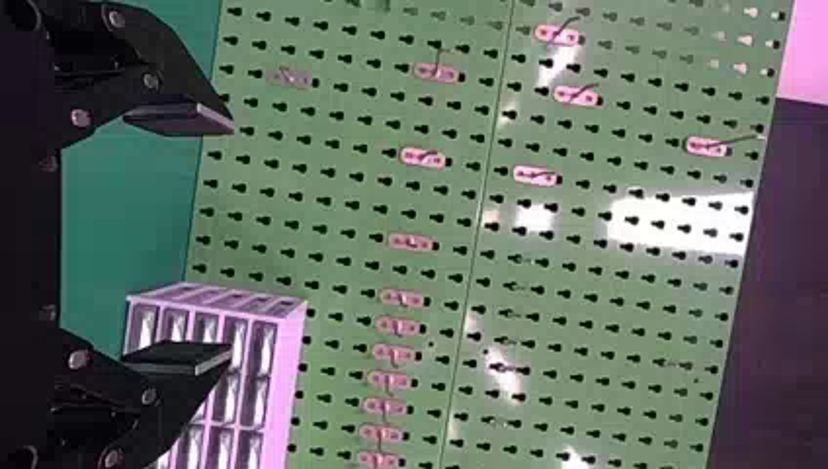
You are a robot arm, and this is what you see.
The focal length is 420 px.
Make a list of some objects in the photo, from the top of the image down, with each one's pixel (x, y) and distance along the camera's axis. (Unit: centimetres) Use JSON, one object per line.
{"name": "pink pegboard hook", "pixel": [563, 36], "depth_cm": 73.6}
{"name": "pink pegboard hook", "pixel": [430, 71], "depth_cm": 73.2}
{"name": "pink pegboard hook", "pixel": [284, 75], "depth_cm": 72.7}
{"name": "pink pegboard hook", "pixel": [584, 96], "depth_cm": 74.0}
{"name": "pink pegboard hook", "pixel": [702, 147], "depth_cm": 75.0}
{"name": "pink pegboard hook", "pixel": [411, 155], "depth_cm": 74.0}
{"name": "pink pegboard hook", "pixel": [541, 176], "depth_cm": 74.4}
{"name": "green metal pegboard", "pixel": [506, 194], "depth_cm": 74.5}
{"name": "pink pegboard hook", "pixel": [414, 243], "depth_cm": 74.7}
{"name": "pink pegboard hook", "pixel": [409, 299], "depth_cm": 74.9}
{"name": "pink pegboard hook", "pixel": [401, 327], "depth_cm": 75.0}
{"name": "pink pegboard hook", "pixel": [397, 356], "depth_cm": 75.2}
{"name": "pink pegboard hook", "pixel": [389, 382], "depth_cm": 75.5}
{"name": "pink pegboard hook", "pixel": [383, 407], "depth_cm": 75.8}
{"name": "pink pegboard hook", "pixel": [372, 432], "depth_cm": 75.7}

